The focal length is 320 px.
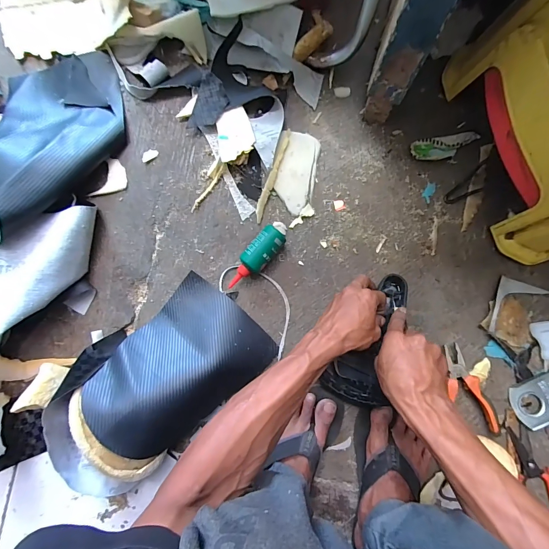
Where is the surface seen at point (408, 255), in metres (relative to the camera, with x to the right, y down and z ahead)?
(0.226, -0.030, 0.554)

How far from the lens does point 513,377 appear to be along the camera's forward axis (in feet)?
1.76

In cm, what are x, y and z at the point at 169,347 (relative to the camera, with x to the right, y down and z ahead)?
(-16.9, 12.0, 51.4)

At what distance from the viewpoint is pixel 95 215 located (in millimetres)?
547

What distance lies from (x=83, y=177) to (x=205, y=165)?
197 millimetres

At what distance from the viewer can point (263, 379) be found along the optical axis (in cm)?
38.6

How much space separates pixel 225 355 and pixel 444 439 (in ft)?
1.04

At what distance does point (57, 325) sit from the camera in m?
0.55

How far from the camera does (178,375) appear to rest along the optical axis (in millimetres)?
490

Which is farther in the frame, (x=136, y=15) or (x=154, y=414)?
(x=136, y=15)

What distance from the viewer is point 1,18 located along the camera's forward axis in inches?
22.91

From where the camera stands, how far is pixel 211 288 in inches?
21.63

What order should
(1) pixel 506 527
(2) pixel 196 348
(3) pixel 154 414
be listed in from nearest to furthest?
(1) pixel 506 527
(3) pixel 154 414
(2) pixel 196 348

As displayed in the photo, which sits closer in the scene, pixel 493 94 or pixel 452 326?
pixel 493 94

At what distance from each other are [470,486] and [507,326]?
1.065ft

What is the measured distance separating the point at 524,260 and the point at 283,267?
0.39 meters

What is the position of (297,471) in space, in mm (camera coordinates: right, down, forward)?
(34, 299, 473)

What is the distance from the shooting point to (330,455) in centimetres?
54.1

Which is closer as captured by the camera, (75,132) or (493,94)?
(493,94)

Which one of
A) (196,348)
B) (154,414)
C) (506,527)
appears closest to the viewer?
(506,527)

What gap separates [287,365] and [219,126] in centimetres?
40.1

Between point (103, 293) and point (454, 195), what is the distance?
0.62 metres

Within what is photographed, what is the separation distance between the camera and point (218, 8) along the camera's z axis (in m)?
0.53
